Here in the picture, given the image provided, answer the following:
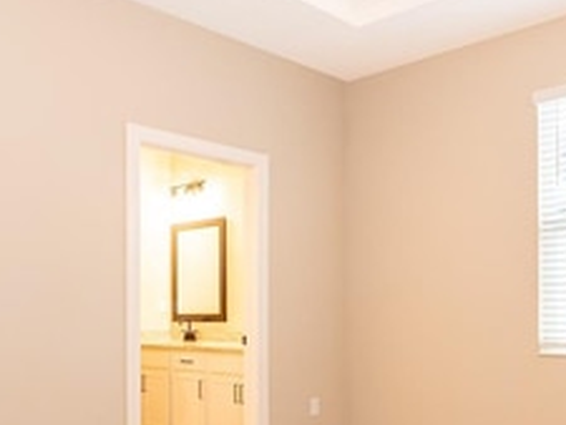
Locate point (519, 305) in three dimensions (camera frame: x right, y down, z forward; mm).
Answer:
(1452, 578, 4079)

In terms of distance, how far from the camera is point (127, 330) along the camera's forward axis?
381 cm

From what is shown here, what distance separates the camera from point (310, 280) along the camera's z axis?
4.88m

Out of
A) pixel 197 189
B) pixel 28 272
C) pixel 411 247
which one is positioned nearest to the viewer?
pixel 28 272

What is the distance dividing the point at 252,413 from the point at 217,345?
2.53ft

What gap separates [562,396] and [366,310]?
158 cm

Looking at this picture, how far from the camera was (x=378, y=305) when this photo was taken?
192 inches

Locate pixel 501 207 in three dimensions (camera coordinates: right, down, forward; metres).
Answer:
(1.37, -0.02, 4.26)

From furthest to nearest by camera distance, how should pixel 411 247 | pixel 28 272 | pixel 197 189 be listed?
pixel 197 189, pixel 411 247, pixel 28 272

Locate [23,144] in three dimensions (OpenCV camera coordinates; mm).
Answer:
(-1249, -302, 3581)

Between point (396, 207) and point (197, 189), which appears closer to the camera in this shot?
point (396, 207)

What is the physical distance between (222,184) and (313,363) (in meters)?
1.84

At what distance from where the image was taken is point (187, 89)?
4.31 meters

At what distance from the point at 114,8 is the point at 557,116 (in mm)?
2571

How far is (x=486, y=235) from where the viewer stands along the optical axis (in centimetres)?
431

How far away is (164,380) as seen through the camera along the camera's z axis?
221 inches

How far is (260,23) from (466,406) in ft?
8.83

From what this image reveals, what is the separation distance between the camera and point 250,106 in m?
4.65

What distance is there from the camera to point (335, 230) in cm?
512

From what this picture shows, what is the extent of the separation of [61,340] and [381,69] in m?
2.90

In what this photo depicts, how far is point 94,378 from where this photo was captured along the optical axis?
366 cm

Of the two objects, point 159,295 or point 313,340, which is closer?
point 313,340

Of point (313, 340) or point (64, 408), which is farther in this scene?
point (313, 340)
